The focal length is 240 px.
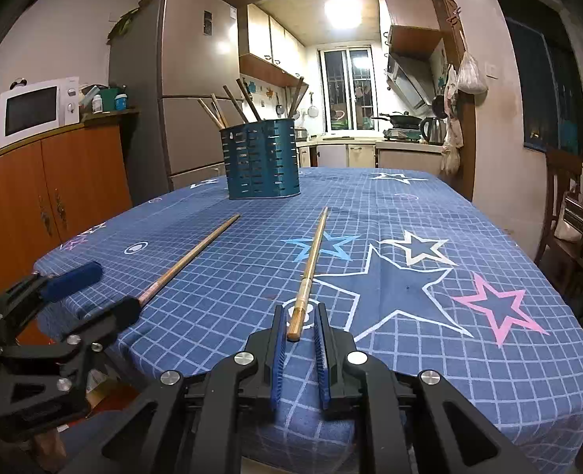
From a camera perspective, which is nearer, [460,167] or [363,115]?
[460,167]

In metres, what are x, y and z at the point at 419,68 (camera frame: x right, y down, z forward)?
(1.111, -1.509, 1.545)

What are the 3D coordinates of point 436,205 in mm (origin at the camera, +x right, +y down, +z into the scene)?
(220, -51, 320)

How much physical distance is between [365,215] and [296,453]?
266mm

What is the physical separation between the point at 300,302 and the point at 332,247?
9.0 centimetres

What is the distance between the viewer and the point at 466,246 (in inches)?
7.43

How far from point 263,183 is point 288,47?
2838 millimetres

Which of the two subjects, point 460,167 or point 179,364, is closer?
point 179,364

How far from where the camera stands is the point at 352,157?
9.348 ft

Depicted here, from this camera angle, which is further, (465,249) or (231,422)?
(465,249)

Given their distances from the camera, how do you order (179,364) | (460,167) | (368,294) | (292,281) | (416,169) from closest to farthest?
(179,364), (368,294), (292,281), (460,167), (416,169)

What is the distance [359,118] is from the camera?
315.7 cm

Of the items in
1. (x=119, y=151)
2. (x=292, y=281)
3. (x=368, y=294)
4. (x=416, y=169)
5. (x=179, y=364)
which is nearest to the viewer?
(x=179, y=364)

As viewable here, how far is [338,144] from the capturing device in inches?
113.38

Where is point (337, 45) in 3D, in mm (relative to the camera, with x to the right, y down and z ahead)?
(639, -2797, 2687)

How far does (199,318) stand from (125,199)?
1097mm

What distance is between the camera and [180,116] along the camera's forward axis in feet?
2.908

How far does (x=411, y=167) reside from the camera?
55.26 inches

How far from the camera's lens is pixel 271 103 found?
2859 millimetres

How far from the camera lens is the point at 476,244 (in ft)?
0.630

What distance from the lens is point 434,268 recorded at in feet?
0.542

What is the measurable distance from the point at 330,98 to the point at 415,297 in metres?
3.705

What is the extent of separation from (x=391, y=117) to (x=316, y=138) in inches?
56.54
